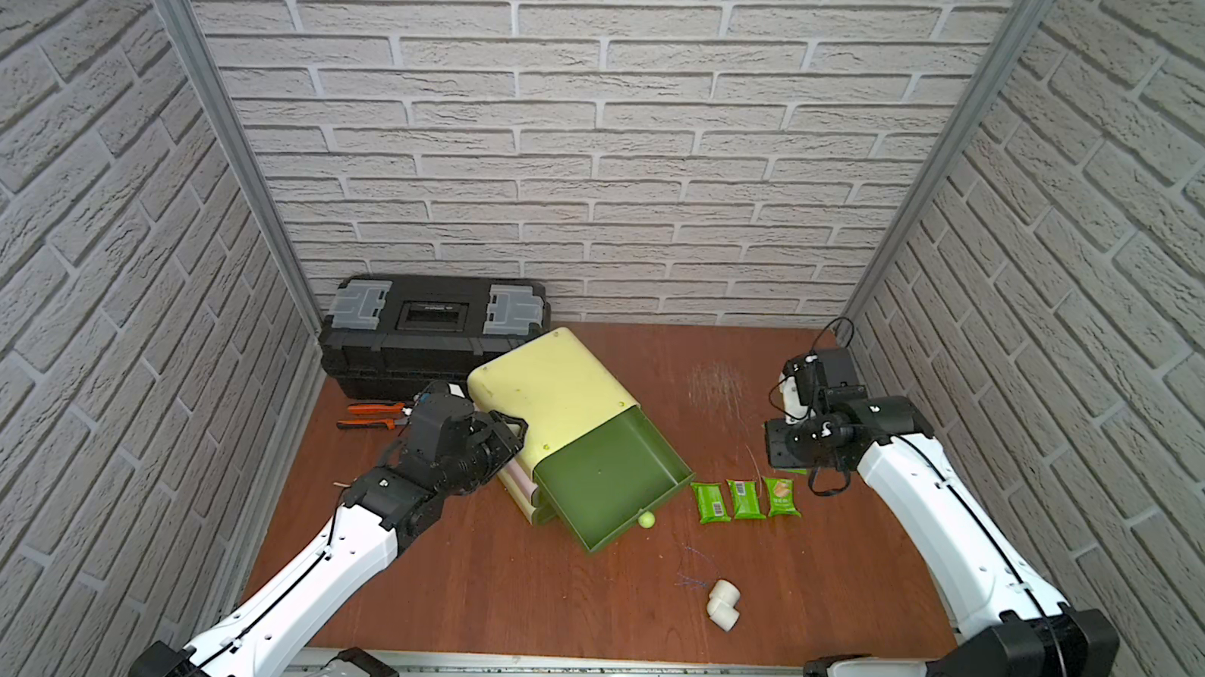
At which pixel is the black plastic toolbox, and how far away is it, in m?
(381, 337), 0.972 m
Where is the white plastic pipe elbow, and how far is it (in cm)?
(724, 597), 83.6 cm
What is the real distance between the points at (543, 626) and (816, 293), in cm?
89.4
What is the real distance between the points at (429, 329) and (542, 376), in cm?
25.7
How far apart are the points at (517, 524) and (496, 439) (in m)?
0.300
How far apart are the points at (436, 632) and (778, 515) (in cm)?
59.6
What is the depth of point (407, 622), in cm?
83.8
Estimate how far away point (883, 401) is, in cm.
56.8
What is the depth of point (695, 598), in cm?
86.5
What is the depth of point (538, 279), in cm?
116.7
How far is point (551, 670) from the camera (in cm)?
82.1
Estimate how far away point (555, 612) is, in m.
0.851
